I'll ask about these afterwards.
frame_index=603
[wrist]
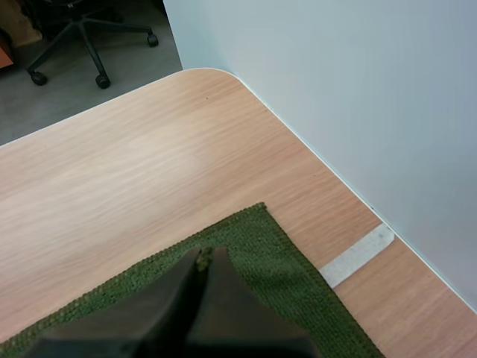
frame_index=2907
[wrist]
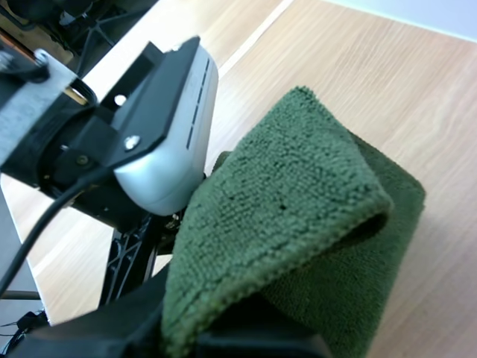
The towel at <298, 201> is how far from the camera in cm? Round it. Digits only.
7

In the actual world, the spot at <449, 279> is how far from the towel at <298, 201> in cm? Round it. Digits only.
18

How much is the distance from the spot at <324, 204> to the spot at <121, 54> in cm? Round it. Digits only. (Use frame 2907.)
47

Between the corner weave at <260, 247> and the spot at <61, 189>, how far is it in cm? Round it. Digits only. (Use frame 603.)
15

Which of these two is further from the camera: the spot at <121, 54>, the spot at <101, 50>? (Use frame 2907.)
spot at <101, 50>

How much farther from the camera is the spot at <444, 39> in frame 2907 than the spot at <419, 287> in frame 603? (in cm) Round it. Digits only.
10

